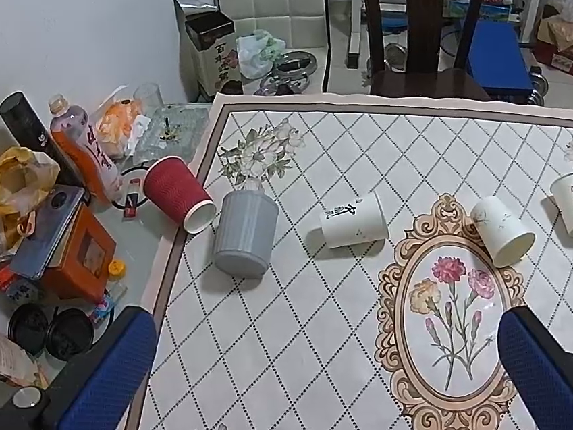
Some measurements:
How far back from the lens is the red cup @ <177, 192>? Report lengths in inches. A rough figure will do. 24 inches
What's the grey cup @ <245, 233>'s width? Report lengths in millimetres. 80 millimetres
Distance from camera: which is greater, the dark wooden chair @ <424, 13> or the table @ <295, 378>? The dark wooden chair
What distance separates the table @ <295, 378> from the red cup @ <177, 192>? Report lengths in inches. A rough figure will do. 13 inches
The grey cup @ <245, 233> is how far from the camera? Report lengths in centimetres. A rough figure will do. 54 centimetres
